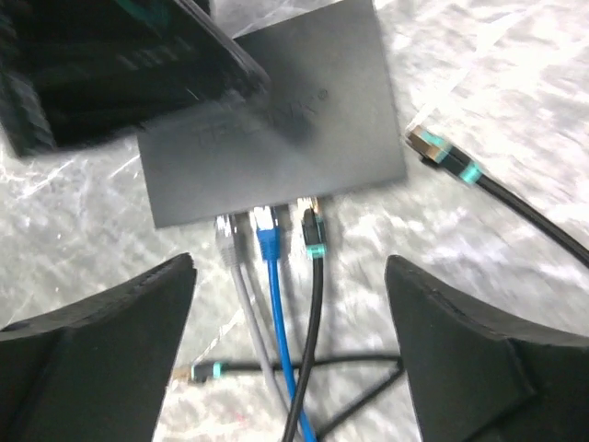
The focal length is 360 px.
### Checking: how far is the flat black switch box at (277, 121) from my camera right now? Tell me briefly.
Maybe 8.0 inches.

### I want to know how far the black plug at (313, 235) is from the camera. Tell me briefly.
It's 8.3 inches away.

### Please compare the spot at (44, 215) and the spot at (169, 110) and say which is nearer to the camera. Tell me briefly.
The spot at (169, 110) is nearer.

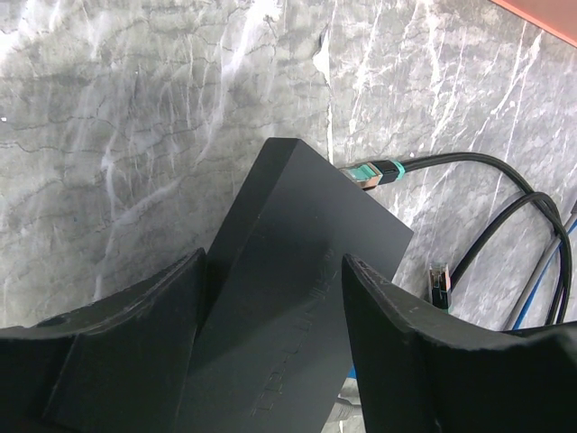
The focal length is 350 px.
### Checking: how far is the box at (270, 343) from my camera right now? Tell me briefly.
Maybe 6.2 inches.

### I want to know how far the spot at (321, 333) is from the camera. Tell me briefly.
It's 6.9 inches away.

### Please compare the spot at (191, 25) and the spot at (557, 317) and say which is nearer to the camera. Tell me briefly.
The spot at (191, 25) is nearer.

